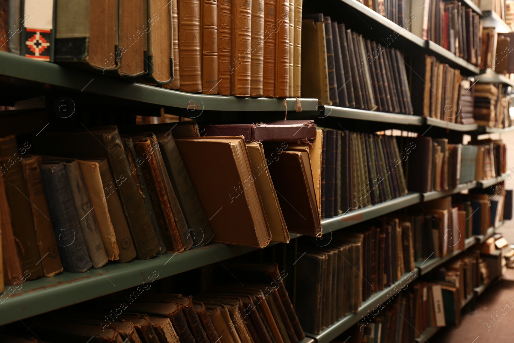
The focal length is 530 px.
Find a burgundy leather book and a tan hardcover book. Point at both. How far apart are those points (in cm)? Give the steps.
Burgundy leather book: at (265, 130), depth ≈ 105.2 cm
Tan hardcover book: at (41, 216), depth ≈ 79.8 cm
Difference across the image ≈ 37.2 cm
Depth difference = 105.2 - 79.8 = 25.4 cm
Straight-line distance = √(difference across the image² + depth difference²) = √(37.2² + 25.4²) = 45.0 cm
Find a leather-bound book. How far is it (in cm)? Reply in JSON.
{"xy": [119, 174], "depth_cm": 86.7}
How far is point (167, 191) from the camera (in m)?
0.936
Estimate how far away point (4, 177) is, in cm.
77.6
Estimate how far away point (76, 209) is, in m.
0.825
